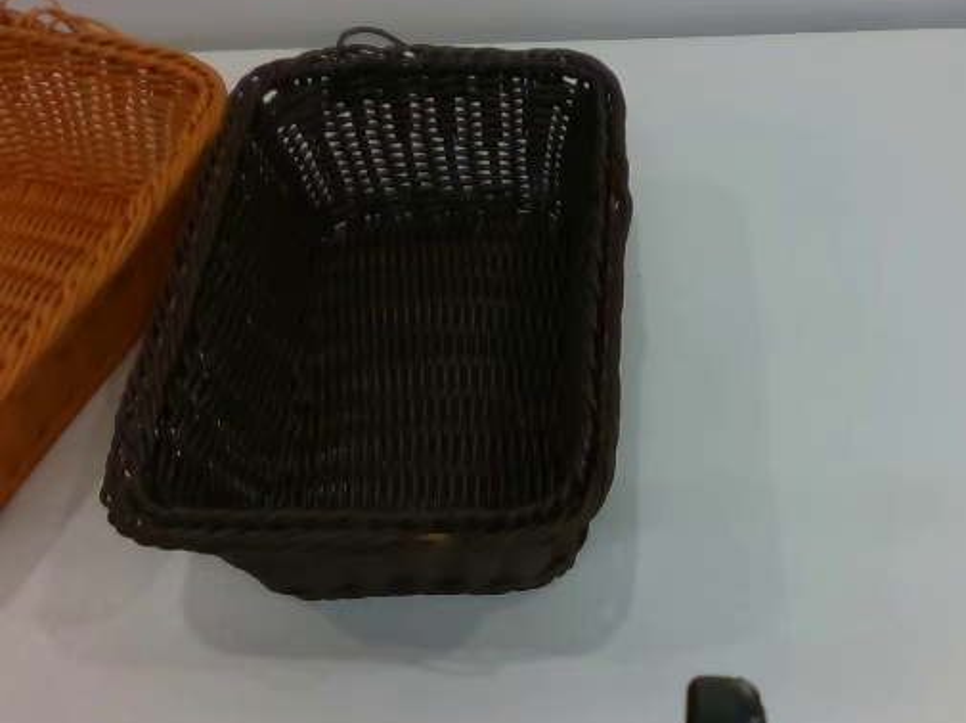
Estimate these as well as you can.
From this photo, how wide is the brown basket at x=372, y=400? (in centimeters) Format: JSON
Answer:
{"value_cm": 21.3}
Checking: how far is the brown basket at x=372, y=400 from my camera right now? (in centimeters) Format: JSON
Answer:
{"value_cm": 59.9}
